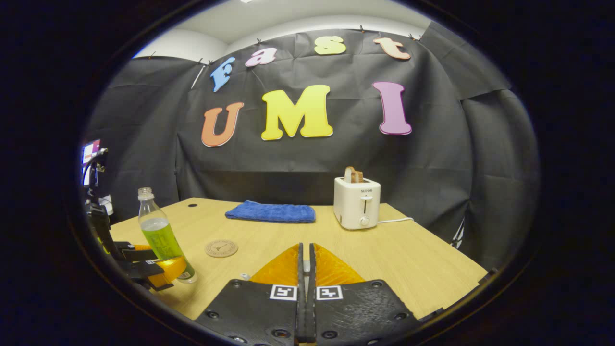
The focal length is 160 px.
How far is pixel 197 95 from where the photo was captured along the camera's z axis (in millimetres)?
887

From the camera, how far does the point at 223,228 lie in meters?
0.482

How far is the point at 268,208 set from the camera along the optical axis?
0.672 meters

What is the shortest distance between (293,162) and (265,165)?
0.154 m

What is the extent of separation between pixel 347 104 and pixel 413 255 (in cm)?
73.5

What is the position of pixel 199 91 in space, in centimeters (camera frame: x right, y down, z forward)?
(-90.9, -95.3, 88.0)

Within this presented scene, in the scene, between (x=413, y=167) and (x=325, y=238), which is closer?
(x=325, y=238)

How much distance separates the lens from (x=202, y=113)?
2.946 ft

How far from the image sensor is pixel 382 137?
0.619 metres

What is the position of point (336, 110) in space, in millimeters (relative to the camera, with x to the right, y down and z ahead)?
(150, -419, 662)

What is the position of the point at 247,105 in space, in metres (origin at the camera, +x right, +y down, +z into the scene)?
(-0.346, -0.567, 0.791)

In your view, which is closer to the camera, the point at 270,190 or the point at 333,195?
the point at 333,195

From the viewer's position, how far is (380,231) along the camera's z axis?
0.455 metres

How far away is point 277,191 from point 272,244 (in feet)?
1.465

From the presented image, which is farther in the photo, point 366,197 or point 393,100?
point 393,100

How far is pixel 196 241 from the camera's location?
14.46 inches

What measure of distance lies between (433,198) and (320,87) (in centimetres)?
85.4

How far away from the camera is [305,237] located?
45.4cm

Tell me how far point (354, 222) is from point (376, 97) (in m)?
0.639

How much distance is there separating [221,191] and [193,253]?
68.0cm

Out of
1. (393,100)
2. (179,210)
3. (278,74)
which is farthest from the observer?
(278,74)

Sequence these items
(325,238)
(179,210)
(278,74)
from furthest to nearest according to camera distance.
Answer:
1. (278,74)
2. (179,210)
3. (325,238)

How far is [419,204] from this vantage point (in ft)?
2.061
